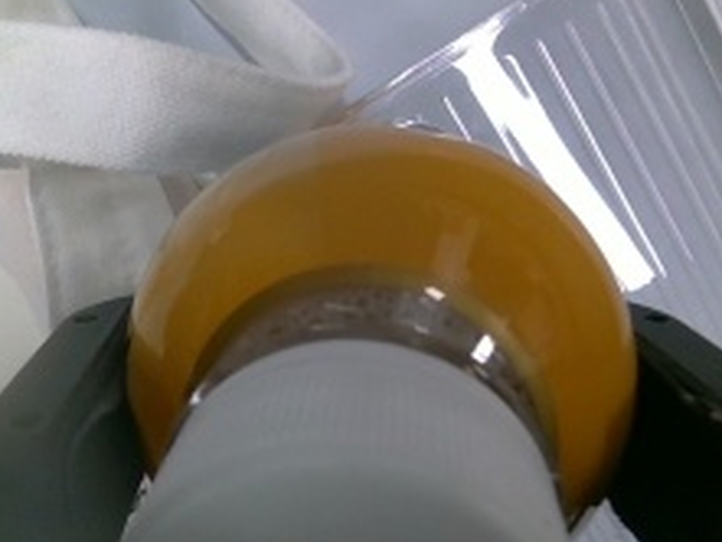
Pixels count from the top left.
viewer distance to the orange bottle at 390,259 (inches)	3.0
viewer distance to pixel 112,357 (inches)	3.4
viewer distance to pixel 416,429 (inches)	2.2
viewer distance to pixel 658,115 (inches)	9.2
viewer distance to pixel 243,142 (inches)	5.6
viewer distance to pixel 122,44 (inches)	4.8
